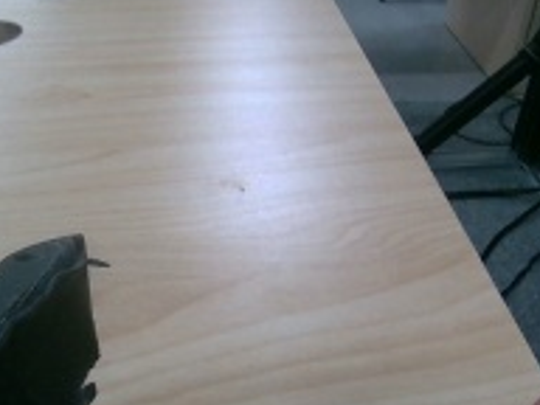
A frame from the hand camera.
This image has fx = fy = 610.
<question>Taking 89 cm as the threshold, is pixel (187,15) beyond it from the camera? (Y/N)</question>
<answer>N</answer>
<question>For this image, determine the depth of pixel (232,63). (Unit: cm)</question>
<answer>Pixel (232,63) sits about 38.7 cm away.</answer>
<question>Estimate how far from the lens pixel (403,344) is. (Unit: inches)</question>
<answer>The camera is 8.2 in from pixel (403,344).</answer>
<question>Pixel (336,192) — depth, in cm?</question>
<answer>27.8 cm or so.</answer>
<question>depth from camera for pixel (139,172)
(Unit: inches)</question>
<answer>Approximately 11.4 in.</answer>
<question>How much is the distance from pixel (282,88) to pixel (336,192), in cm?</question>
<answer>About 10.5 cm apart.</answer>
